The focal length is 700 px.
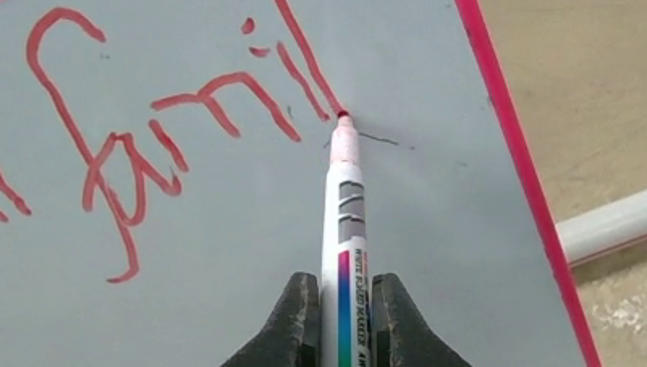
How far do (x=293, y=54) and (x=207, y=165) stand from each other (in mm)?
46

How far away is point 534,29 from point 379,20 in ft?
1.075

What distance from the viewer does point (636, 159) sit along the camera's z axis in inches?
16.08

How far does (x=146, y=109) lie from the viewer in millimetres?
210

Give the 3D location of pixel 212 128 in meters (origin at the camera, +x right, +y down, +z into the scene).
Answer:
(-0.033, -0.016, 0.213)

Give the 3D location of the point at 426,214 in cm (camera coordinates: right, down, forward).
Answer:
(3.4, 1.0, 23.0)

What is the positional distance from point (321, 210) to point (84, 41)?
8.7 centimetres

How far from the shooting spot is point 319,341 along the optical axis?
0.114m

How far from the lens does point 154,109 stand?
0.687ft

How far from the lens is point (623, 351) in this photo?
357mm

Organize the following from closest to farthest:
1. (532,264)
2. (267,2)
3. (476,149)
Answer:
1. (267,2)
2. (476,149)
3. (532,264)

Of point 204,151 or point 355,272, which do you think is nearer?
point 355,272

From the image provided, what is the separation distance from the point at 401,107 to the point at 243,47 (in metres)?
0.049

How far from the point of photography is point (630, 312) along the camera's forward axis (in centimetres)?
36.6

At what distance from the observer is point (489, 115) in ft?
0.684

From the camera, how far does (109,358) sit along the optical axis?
0.269m

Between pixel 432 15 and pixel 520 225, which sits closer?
pixel 432 15

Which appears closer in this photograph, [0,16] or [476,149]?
[0,16]

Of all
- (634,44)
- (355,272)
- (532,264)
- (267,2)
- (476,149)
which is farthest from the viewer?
(634,44)

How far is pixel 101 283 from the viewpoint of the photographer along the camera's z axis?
0.248m

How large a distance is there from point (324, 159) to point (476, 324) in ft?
0.304

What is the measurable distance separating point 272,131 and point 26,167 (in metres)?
0.078

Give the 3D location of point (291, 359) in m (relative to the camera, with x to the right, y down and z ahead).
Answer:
(-0.004, 0.024, 0.096)
